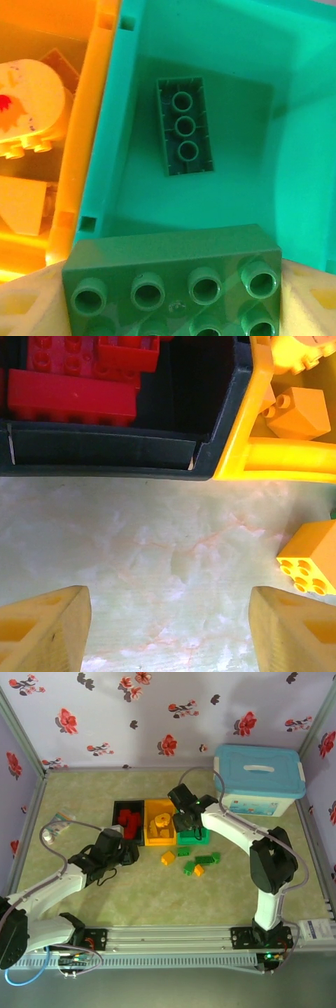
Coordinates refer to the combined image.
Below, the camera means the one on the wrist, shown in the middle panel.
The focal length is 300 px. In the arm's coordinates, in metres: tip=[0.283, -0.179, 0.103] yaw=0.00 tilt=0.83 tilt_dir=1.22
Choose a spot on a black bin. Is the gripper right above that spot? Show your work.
Black bin: at (98, 452)
Spot straight below the gripper: (116, 574)
Gap right in the image ≈ -0.020 m
Gap up in the image ≈ 0.060 m
Image right, in the arm's axes = (cos(yaw), sin(yaw)) = (cos(0.00), sin(0.00)) = (1.000, 0.000)
Image up, in the arm's axes = (-sin(yaw), cos(yaw)) = (0.000, 1.000)
Move = gap right × image right + gap up × image up = -0.020 × (1.000, 0.000) + 0.060 × (0.000, 1.000) = (-0.020, 0.060) m
Goal = tip + move = (0.283, -0.179) + (-0.020, 0.060) = (0.263, -0.119) m
Distance to move = √((-0.020)² + 0.060²) = 0.063 m
Lined up (within 0.02 m)? 0.063 ≥ 0.02, so no
